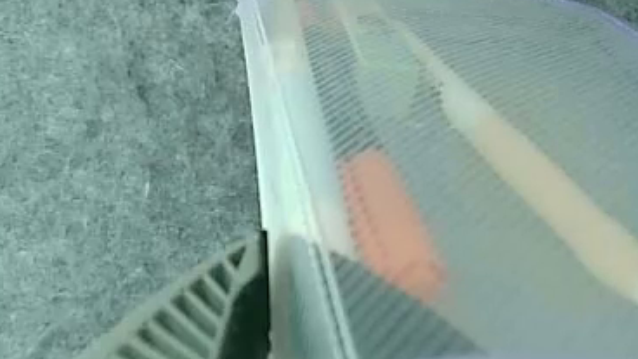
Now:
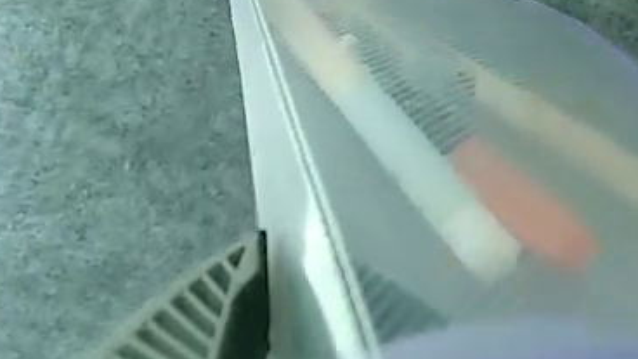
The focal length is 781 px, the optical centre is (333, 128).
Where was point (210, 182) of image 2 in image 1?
[60, 191]
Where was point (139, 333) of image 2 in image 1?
on the gripper
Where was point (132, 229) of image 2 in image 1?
out of view
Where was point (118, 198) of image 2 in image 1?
out of view
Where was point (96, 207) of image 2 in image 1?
out of view
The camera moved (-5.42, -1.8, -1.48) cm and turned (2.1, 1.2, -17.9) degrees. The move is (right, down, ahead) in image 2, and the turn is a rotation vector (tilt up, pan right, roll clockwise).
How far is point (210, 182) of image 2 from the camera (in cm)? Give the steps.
Match in image 1: (60, 191)
Lens distortion: small
Without the rotation = (60, 191) rotated by (-2.1, -1.2, 17.9) degrees = (31, 130)
Parallax in x = 31 - 210 = -179 px
Pixels from centre = 31 - 333 = -302 px
Depth = (focal length × move right - pixels from centre × move ahead) / parallax = (781 × (-5.42) - (-302) × (-1.48)) / (-179) = (-4233.02 - 446.96) / (-179) = -4679.98 / (-179) = 26.1 cm
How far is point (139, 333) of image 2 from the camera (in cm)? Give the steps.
Match in image 1: it moves with the camera, so can't triangulate
Estimated depth ≈ 10.5 cm
